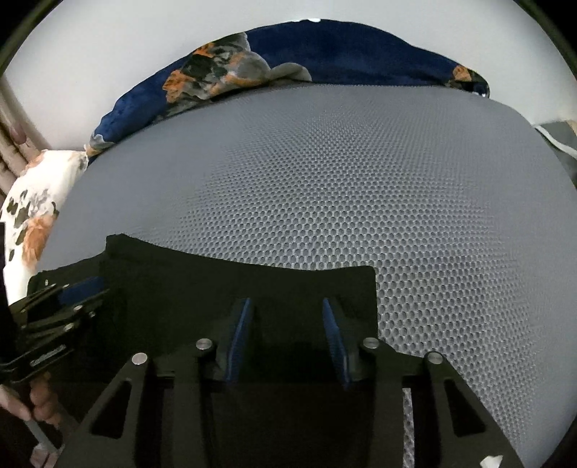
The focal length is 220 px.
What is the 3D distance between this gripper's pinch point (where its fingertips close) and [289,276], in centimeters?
2.7

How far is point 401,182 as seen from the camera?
7.09 inches

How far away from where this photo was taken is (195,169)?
0.253m

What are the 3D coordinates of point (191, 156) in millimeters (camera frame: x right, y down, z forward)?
(-132, -120, 269)

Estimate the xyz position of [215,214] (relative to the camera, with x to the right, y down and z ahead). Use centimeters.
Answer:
(-6.9, -2.9, 20.4)

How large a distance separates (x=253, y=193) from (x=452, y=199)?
0.621 feet

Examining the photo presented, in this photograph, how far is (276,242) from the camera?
177mm

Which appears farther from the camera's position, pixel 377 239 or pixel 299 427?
pixel 377 239

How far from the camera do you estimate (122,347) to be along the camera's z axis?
0.468 feet

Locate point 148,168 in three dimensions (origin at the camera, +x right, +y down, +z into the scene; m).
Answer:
(-0.222, -0.121, 0.291)

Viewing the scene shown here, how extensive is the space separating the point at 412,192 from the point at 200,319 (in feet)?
0.669

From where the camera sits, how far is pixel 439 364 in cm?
6.0

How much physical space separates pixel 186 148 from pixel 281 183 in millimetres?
187

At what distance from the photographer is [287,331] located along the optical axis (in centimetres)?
13.1

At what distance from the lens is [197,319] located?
0.147 meters

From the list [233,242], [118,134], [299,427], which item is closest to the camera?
[299,427]

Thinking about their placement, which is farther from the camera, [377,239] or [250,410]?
[377,239]

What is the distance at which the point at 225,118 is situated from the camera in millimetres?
304

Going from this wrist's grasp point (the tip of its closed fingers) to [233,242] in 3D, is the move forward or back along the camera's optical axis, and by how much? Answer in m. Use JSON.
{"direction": "forward", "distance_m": 0.057}

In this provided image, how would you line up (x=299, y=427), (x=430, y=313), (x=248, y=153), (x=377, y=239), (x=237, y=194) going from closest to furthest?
(x=299, y=427), (x=430, y=313), (x=377, y=239), (x=237, y=194), (x=248, y=153)

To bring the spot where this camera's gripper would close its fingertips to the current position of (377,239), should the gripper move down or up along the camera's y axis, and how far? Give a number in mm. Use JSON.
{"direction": "up", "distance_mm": 40}

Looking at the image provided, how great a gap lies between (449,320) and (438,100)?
34.0 cm

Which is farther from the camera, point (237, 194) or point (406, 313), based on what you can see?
point (237, 194)

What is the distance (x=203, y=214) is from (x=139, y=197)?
0.138 meters

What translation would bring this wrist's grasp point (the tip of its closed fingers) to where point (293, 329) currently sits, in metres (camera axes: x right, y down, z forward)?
(0.002, 0.016, 0.002)

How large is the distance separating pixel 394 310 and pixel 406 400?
63 mm

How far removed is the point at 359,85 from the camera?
0.287 metres
